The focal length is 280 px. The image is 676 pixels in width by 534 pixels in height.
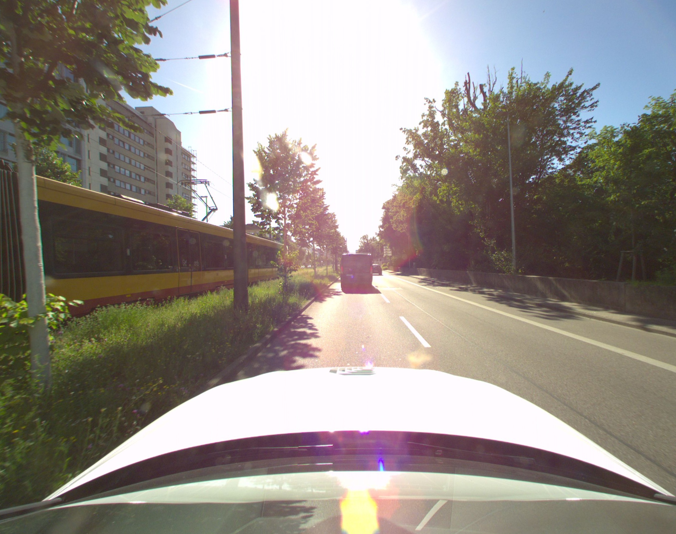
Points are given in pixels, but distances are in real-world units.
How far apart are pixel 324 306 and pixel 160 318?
503 centimetres

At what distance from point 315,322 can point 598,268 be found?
476 inches

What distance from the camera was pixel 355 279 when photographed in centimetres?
1692

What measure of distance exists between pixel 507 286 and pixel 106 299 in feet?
49.8

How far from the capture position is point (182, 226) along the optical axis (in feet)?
34.8

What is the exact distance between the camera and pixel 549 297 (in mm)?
10250

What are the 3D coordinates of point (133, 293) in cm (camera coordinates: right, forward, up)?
(-577, 815, -73)

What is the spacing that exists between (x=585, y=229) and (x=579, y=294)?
4.22 m

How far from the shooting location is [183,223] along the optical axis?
10.6 meters

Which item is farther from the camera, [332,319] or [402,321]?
[332,319]

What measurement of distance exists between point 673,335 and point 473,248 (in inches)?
580

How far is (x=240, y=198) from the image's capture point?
783 cm

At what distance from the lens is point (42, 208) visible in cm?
307

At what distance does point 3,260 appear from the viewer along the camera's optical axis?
522cm

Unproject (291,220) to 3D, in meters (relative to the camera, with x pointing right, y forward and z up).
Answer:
(-2.14, 13.00, 2.15)

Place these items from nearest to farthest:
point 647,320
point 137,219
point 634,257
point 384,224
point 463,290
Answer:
point 647,320, point 137,219, point 634,257, point 463,290, point 384,224

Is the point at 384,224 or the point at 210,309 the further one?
the point at 384,224

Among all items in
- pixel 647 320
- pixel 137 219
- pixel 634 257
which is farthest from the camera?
pixel 634 257

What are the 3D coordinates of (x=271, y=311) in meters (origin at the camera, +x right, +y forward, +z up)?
(-1.77, 7.61, -1.18)

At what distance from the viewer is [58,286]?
613 centimetres

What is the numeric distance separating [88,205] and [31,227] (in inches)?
194

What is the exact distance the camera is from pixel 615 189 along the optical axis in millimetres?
8250
